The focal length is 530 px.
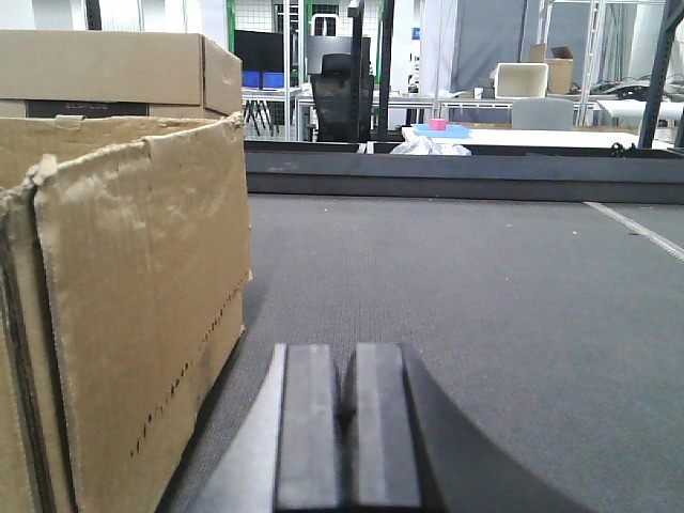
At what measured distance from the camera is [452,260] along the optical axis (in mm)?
685

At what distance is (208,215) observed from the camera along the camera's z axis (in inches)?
14.11

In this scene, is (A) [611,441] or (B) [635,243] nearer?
(A) [611,441]

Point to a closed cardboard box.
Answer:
(107, 63)

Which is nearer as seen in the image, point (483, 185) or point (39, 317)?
point (39, 317)

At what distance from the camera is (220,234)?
0.385 m

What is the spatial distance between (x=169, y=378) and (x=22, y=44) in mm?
855

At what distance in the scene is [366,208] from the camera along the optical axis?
932mm

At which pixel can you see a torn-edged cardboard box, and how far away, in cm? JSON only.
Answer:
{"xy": [139, 320], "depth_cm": 24.7}

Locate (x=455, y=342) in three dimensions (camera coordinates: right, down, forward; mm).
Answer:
(103, 93, 477)

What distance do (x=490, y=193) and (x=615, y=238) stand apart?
10.65 inches

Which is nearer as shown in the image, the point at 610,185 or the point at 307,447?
the point at 307,447

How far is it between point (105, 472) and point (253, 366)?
21.5 centimetres

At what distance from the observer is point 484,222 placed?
862 millimetres

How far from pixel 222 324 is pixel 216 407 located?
0.061m

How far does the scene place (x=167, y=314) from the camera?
0.284m

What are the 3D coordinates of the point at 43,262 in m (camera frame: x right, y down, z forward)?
(-0.097, 0.007, 0.173)

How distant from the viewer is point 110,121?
16.06 inches

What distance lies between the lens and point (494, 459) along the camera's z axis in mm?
76
